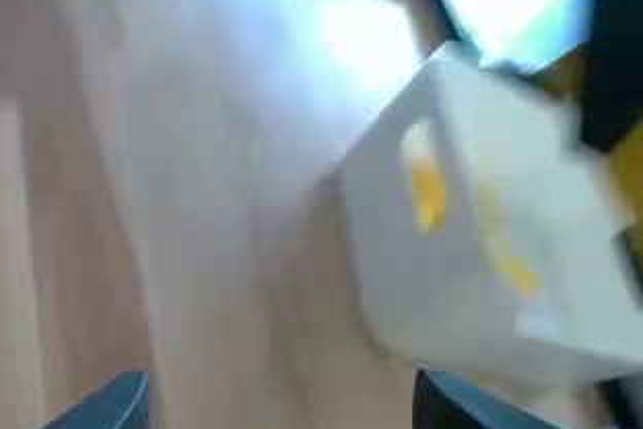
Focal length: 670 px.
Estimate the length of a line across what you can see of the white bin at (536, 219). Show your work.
Physical size ~ 18.7 cm
Edges: (388, 108), (593, 380)
Apparent size = sqrt((593 - 388)**2 + (380 - 108)**2) = 341 px
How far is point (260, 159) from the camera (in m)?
0.34
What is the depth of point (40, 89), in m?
0.28
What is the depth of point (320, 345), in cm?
30.1
